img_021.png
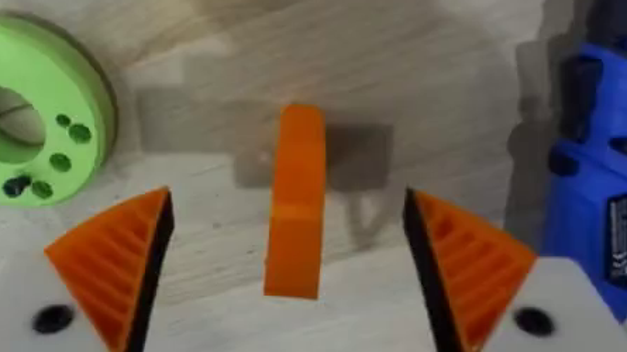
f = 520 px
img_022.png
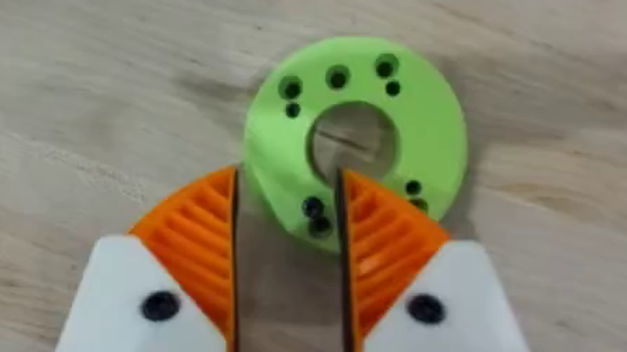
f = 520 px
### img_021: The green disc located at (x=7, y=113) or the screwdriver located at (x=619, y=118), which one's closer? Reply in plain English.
Closer: the screwdriver

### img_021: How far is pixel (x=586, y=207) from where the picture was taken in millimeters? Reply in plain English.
Approximately 224 mm.

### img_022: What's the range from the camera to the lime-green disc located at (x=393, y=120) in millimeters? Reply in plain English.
209 mm, roughly.

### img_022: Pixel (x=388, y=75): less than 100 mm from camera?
no

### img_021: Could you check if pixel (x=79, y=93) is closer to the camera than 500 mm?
yes

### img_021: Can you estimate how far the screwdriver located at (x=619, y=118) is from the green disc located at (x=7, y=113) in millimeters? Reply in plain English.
They're about 269 mm apart.

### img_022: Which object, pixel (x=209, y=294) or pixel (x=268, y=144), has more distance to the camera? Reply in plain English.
Pixel (x=268, y=144) sits farther back.

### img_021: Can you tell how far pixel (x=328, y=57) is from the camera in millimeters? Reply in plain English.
I'd say 232 mm.

